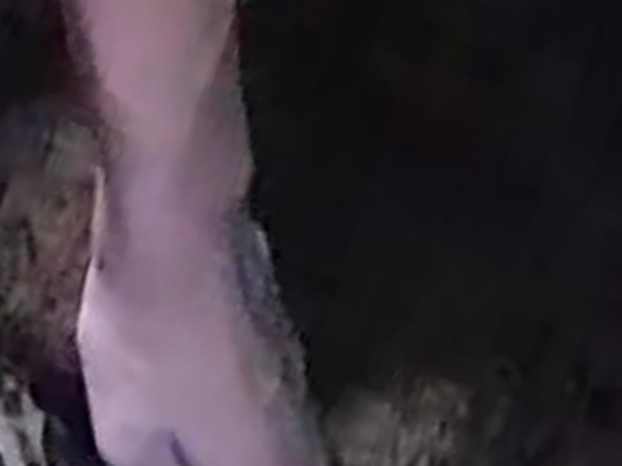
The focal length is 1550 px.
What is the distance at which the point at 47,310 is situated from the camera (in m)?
0.56

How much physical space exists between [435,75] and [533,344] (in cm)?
8.8

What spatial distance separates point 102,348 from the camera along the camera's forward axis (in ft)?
1.53

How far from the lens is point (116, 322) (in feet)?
1.51

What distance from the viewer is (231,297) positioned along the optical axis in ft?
1.49

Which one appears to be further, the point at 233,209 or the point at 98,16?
the point at 233,209

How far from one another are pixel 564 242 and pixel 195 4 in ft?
0.47

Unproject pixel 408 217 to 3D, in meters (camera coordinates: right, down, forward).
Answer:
(0.031, -0.005, 0.507)

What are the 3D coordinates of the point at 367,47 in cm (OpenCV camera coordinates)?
(1.7, -5.8, 49.9)

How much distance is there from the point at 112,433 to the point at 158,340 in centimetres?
3.8

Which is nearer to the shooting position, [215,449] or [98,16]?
[98,16]

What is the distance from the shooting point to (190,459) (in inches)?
18.66

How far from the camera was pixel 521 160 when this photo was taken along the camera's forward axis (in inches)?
19.06

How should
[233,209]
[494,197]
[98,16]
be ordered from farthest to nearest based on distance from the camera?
[494,197], [233,209], [98,16]

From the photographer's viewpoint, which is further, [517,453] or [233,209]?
[517,453]

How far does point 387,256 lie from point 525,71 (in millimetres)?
77

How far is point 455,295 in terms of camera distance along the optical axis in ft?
1.65

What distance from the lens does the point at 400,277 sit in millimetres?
512

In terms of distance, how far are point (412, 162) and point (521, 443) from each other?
95mm

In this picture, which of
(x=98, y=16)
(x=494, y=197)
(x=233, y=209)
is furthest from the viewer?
(x=494, y=197)

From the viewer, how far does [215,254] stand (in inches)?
17.57

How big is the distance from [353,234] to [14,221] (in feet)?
0.46

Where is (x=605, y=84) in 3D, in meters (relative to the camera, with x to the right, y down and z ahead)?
(0.083, -0.042, 0.462)
